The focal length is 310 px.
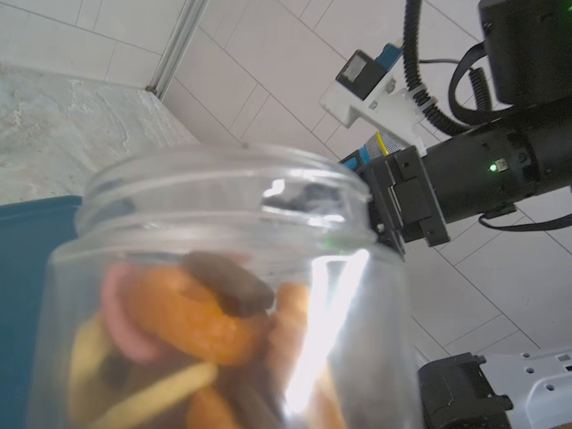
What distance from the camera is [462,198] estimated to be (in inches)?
9.54

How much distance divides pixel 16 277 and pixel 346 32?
64.3 cm

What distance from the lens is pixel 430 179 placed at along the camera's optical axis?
24.3cm

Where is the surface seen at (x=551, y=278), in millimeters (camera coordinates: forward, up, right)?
(616, -102, 427)

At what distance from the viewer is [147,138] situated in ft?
1.770

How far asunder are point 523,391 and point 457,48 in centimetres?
48.6

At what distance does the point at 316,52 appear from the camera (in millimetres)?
652

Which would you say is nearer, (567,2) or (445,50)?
(567,2)

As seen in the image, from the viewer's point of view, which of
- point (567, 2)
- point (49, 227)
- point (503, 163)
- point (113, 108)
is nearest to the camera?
point (567, 2)

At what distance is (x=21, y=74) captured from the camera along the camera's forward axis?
0.407 metres

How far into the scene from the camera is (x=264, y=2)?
0.656 metres

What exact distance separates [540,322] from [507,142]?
536 millimetres

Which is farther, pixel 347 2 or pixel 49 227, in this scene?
pixel 347 2

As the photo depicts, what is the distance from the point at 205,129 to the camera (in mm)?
742

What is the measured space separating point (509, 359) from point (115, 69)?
77.6cm

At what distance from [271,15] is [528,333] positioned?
2.401 feet

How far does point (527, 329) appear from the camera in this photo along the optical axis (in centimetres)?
63.8

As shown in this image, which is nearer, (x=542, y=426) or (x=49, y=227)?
(x=49, y=227)

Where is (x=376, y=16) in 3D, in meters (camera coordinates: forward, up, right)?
(0.616, 0.327, 0.151)

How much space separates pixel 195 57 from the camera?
0.715 m

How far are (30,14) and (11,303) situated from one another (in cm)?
45.1

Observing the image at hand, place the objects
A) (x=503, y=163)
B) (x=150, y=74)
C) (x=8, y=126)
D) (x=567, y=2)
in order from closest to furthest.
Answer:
(x=567, y=2)
(x=503, y=163)
(x=8, y=126)
(x=150, y=74)

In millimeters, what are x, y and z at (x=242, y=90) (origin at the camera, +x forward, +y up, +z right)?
(702, 258, -104)
